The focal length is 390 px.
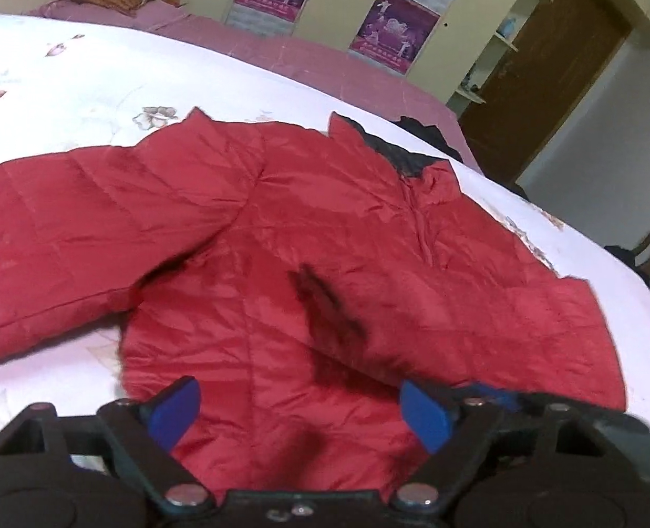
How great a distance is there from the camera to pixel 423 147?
0.55m

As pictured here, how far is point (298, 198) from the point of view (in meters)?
0.31

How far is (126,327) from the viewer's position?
0.18 metres

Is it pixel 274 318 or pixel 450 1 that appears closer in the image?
pixel 274 318

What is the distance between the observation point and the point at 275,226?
0.28 m

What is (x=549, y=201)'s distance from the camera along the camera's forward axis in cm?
288.2

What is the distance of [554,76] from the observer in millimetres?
2407

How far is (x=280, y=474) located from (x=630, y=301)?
81.9 centimetres

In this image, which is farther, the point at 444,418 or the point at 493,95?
the point at 493,95

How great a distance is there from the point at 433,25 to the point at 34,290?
242.9cm

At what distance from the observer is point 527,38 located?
221.9cm

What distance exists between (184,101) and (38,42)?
0.24 m

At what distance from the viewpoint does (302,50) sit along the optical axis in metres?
1.51

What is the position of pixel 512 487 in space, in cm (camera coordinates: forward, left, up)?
(5.6, -3.4, -3.9)

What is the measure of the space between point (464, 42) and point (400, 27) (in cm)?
41.2

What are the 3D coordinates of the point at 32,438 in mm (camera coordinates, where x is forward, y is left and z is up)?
(70, 72, -42)

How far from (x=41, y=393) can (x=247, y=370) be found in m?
0.11

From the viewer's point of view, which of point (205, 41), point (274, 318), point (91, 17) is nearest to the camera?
point (274, 318)

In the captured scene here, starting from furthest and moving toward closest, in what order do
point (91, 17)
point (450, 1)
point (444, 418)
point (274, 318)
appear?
point (450, 1) → point (91, 17) → point (274, 318) → point (444, 418)

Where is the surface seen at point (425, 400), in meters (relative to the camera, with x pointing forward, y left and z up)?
(0.110, -0.031, -0.040)

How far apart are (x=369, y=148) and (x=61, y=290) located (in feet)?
1.13

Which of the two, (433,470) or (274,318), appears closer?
(433,470)

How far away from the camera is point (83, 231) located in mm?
190
